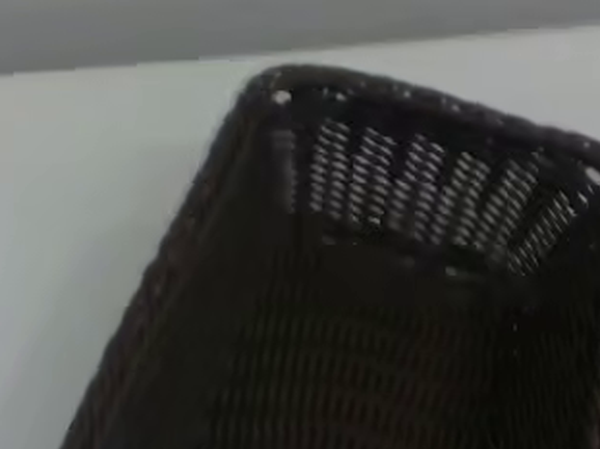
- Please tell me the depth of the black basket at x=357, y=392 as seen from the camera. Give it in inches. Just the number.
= 22.7
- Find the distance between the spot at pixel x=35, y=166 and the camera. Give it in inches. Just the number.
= 26.8
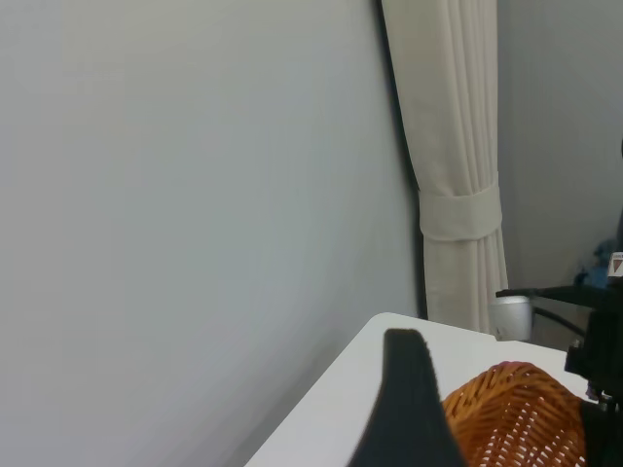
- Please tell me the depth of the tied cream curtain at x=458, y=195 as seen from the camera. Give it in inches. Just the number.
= 60.6
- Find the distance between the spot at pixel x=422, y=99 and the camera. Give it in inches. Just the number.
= 55.4
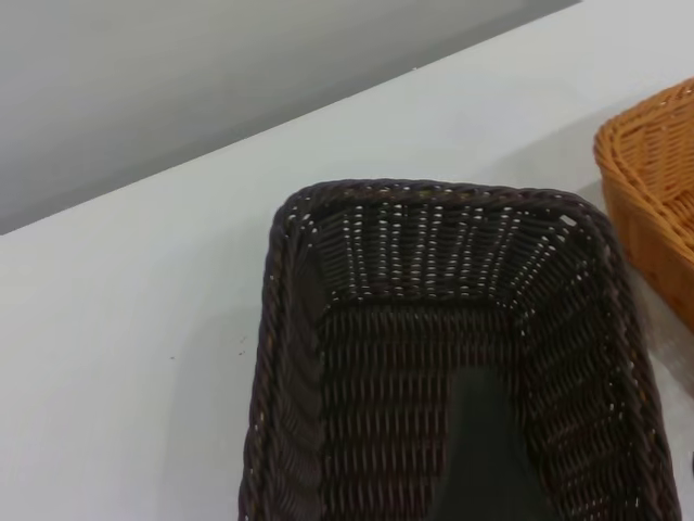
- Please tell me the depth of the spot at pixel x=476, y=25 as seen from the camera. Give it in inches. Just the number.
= 27.3
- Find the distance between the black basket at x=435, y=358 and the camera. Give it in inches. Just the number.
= 17.5
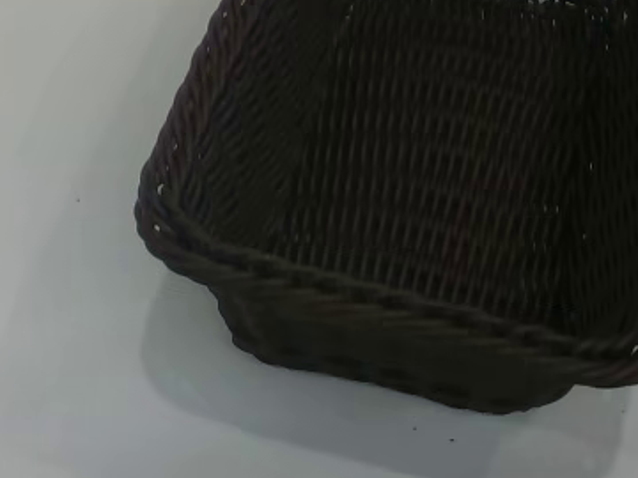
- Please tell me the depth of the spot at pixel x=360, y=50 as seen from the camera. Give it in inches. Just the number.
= 22.2
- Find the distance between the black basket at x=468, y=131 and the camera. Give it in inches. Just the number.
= 21.0
